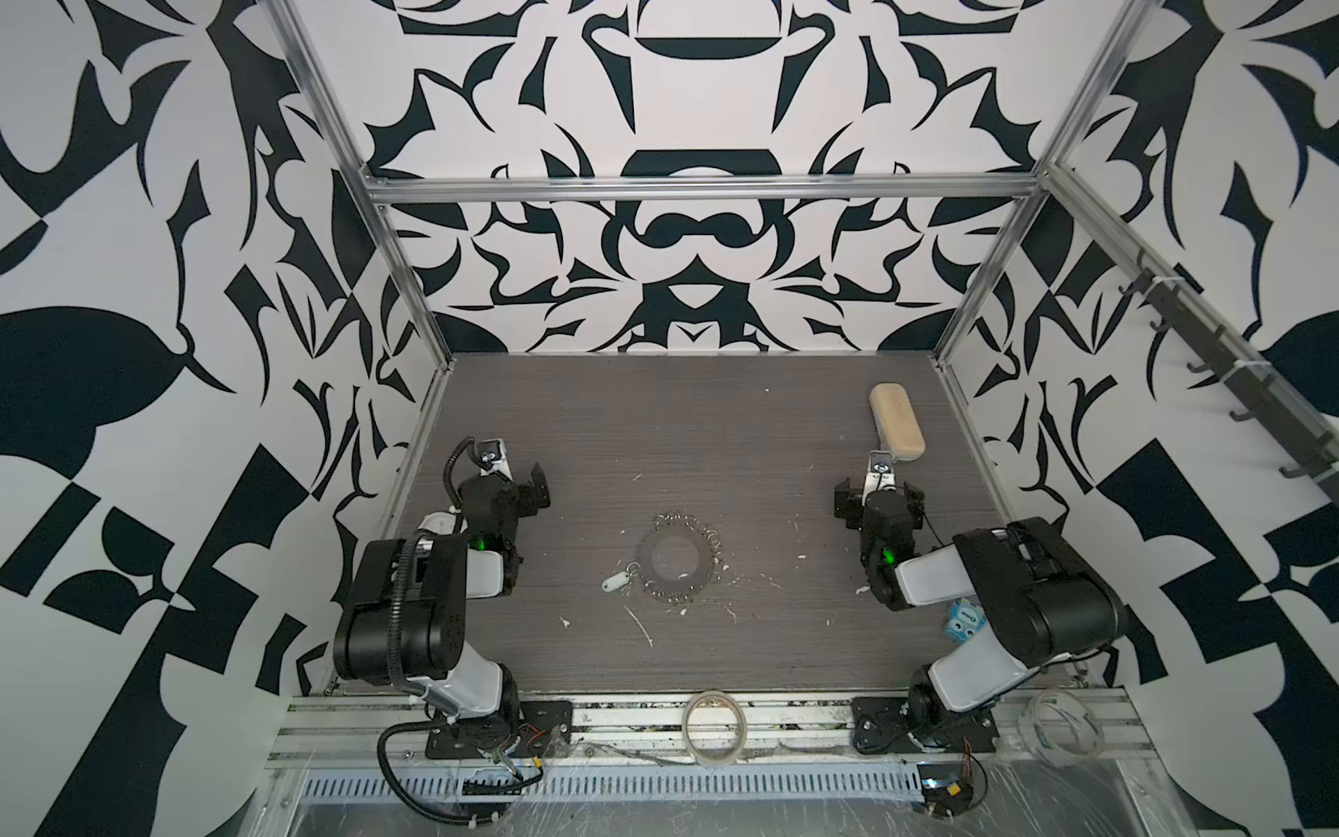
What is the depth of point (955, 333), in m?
1.198
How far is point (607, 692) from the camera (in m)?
0.793
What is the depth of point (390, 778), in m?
0.683
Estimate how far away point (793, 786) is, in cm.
71.6
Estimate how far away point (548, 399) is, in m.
1.187
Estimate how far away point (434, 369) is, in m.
1.265
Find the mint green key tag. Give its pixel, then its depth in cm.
(611, 582), 89.2 cm
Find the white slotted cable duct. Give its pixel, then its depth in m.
(538, 783), 0.716 m
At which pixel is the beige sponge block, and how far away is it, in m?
(899, 432), 1.059 m
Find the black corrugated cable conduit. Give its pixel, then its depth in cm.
(395, 598), 43.1 cm
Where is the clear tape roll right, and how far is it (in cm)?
(1033, 741), 72.9 cm
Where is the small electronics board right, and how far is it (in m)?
(943, 781), 0.737 m
